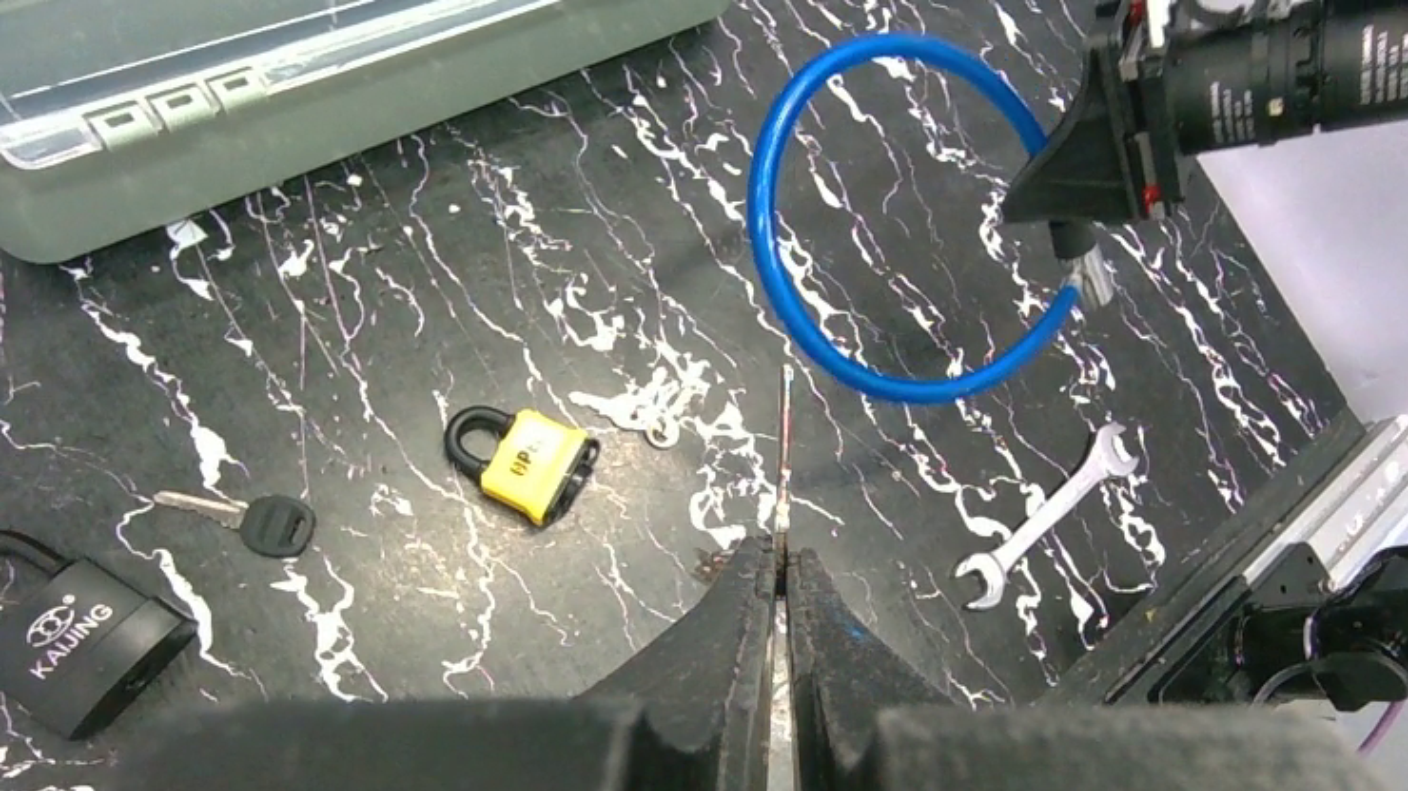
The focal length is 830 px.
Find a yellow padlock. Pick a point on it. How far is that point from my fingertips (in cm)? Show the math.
Where the fingertips would meet: pixel (778, 562), depth ≈ 14.9 cm
Yellow padlock: pixel (535, 474), depth ≈ 39.2 cm
Ahead = object depth - fingertip depth = 39.2 - 14.9 = 24.3 cm
Right of the fingertips ≈ -12.0 cm
Down from the fingertips ≈ -1.3 cm
Total distance = sqrt(ahead^2 + right^2 + down^2) = sqrt(24.3^2 + (-12.0)^2 + (-1.3)^2) = 27.1 cm
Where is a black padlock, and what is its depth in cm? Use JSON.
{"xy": [92, 636], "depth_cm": 31.6}
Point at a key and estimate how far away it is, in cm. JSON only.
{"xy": [271, 521], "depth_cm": 36.7}
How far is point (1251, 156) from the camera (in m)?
0.677
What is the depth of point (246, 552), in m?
0.364
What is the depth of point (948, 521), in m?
0.506
